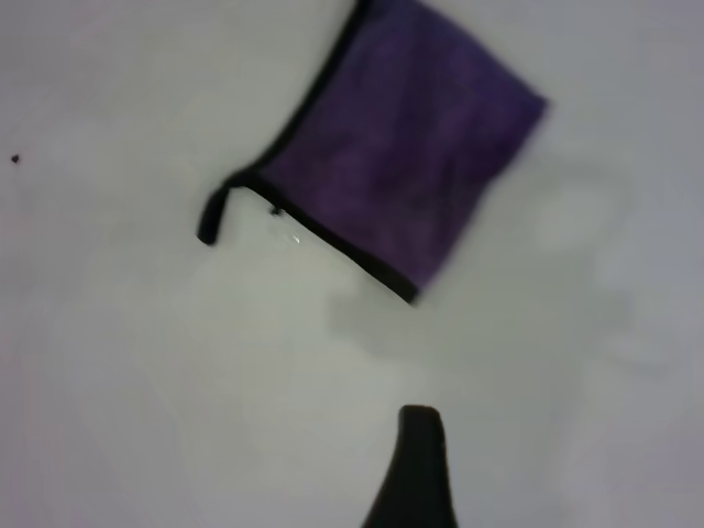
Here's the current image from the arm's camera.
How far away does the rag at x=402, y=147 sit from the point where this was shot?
About 13.7 inches.

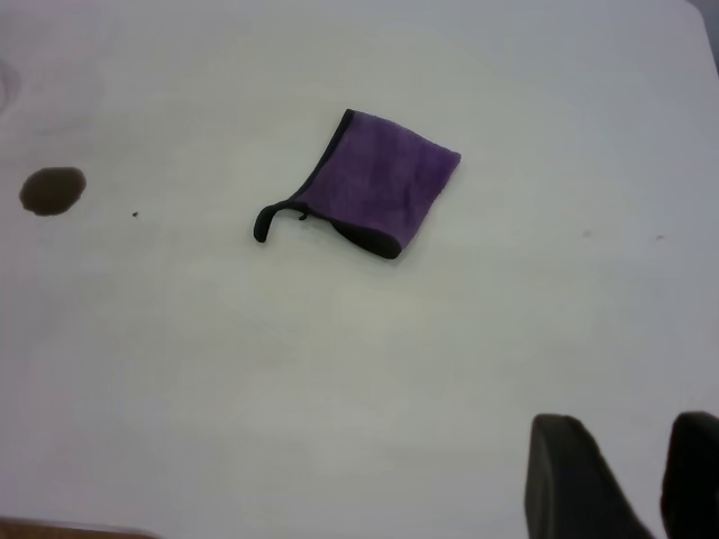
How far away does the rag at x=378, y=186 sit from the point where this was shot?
About 22.6 inches.

